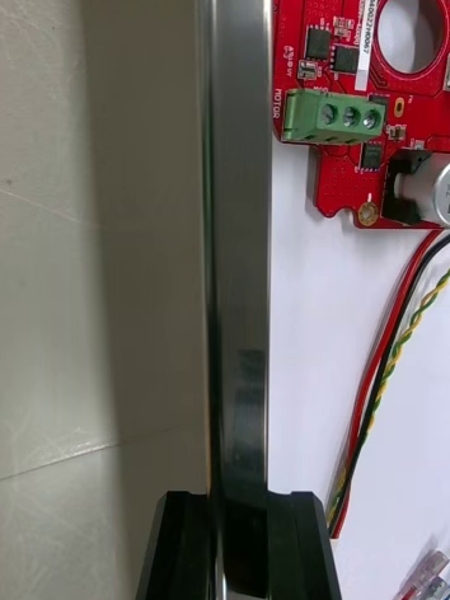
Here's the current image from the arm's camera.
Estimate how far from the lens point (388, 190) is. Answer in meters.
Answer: Roughly 0.134 meters.
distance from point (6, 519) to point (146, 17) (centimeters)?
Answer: Straight line: 11.7 centimeters.
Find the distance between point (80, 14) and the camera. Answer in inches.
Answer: Approximately 3.7 inches.
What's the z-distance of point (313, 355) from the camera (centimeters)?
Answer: Looks like 15.5 centimeters.
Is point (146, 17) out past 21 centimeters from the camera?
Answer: no
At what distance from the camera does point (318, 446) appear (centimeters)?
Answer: 16.3 centimeters.
